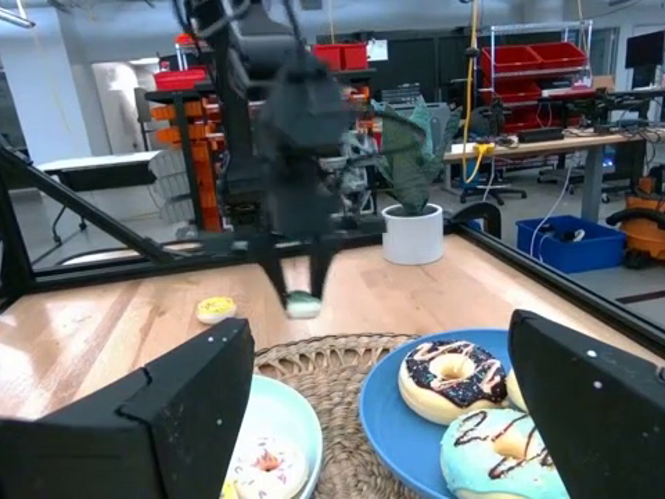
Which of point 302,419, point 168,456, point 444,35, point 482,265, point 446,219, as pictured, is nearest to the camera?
point 168,456

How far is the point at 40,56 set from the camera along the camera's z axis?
4262mm

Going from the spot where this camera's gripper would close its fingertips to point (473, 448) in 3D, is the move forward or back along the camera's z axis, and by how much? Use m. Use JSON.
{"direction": "forward", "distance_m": 0.150}

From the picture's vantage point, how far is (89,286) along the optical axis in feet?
2.314

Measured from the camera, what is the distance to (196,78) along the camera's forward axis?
8.336 ft

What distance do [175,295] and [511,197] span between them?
11.129 ft

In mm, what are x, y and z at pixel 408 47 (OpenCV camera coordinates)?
(663, -1768, 3919)

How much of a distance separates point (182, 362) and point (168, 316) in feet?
1.743

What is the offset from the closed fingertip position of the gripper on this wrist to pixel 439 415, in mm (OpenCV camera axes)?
(63, 97, 202)

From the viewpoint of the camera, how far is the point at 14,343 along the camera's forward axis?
1.760 ft

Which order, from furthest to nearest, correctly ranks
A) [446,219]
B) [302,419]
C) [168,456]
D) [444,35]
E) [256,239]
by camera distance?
[444,35]
[446,219]
[256,239]
[302,419]
[168,456]

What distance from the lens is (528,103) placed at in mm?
3409

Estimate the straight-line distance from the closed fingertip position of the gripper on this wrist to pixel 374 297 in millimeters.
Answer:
461

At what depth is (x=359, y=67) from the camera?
2.130 meters

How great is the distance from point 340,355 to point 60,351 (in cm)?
32.2

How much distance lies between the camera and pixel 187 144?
2.522 m

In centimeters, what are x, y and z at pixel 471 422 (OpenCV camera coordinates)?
(8.9, 11.0, 28.4)

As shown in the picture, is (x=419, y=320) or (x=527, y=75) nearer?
(x=419, y=320)

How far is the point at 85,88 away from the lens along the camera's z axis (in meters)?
4.420

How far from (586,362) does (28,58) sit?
539.7 cm

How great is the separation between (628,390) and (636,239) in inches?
119.94

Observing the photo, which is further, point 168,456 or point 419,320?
point 419,320

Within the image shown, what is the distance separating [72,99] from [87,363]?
480.1 cm

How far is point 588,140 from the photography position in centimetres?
240.2

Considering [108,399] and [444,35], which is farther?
[444,35]

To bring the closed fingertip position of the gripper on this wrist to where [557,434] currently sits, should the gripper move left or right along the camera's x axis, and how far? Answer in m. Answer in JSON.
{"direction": "right", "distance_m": 0.031}

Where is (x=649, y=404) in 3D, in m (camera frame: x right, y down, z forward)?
(0.046, 0.022, 0.063)
